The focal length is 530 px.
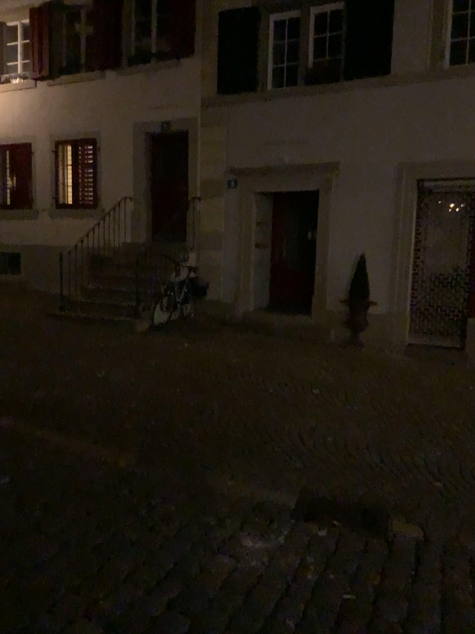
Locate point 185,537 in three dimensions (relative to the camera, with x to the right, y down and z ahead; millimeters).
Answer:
(-261, 1162, 2693)

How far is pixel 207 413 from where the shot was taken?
4.78m

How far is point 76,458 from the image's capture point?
3.55 m

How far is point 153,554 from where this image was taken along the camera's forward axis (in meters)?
2.49

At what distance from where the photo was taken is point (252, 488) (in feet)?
11.0

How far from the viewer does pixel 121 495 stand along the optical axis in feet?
10.1

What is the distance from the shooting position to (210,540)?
2693 millimetres

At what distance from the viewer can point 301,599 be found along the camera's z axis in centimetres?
227

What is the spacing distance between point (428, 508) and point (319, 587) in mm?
1291

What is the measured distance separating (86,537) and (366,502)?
68.5 inches

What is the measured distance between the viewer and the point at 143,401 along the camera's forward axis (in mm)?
4957

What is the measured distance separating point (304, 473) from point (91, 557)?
5.65 feet

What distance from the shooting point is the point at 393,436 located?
460cm

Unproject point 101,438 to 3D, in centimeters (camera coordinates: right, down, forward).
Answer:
(-102, 96, 396)

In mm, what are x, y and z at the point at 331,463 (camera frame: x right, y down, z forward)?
(709, 1141, 3928)
